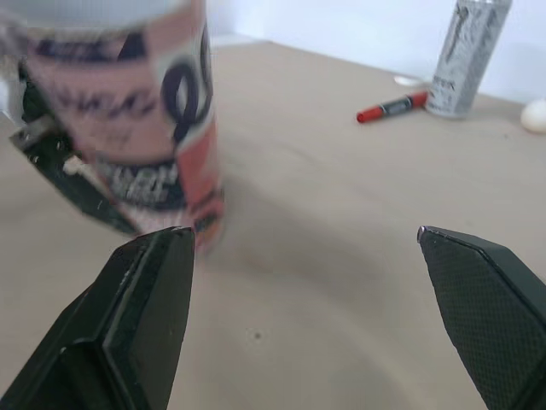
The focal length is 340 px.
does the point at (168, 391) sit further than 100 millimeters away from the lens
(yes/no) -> No
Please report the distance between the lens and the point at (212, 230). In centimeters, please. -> About 21.6 centimeters
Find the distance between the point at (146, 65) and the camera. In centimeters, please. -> About 12.5 centimeters
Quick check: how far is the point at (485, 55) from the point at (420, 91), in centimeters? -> About 8.4 centimeters
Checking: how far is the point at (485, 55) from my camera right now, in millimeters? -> About 378 millimeters
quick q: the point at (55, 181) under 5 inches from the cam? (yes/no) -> No
